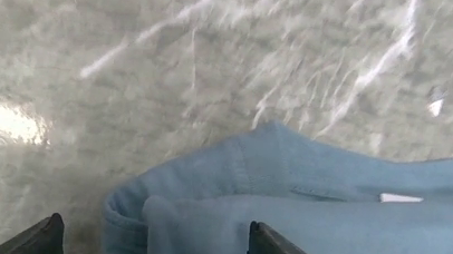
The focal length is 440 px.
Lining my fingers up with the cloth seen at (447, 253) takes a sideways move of 5 inches to the right.
